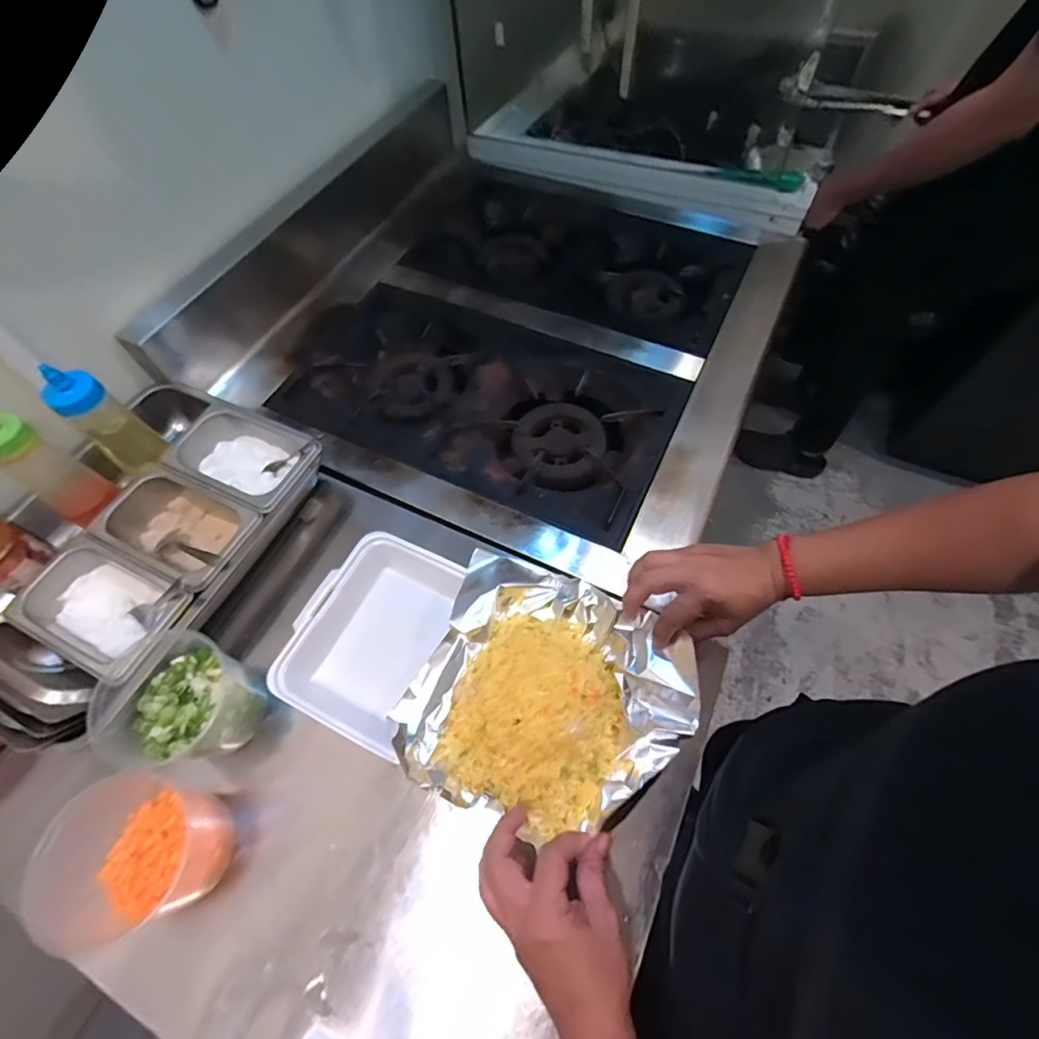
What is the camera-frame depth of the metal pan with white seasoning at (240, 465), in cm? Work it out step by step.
Opposite edges: (191, 426), (299, 481)
True span across the line of sight ≈ 15.3 cm
Span in the image = √((299 - 191)² + (481 - 426)²) = 121 px
Focal length ≈ 500 px
Depth = focal length × true span / span in the image = 500 × 15.3 / 121 = 63.2 cm
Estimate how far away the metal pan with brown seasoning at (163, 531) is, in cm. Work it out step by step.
Opposite edges: (109, 505), (227, 565)
True span across the line of sight ≈ 15.4 cm
Span in the image = √((227 - 109)² + (565 - 505)²) = 132 px
Depth = focal length × true span / span in the image = 500 × 15.4 / 132 = 58.3 cm
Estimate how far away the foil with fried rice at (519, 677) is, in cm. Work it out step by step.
Opposite edges: (453, 604), (696, 732)
True span across the line of sight ≈ 25.4 cm
Span in the image = √((696 - 453)² + (732 - 604)²) = 275 px
Depth = focal length × true span / span in the image = 500 × 25.4 / 275 = 46.2 cm
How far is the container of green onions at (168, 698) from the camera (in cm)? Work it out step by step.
Opposite edges: (90, 699), (271, 699)
True span across the line of sight ≈ 17.5 cm
Span in the image = 271 - 90 = 181 px
Depth = focal length × true span / span in the image = 500 × 17.5 / 181 = 48.3 cm
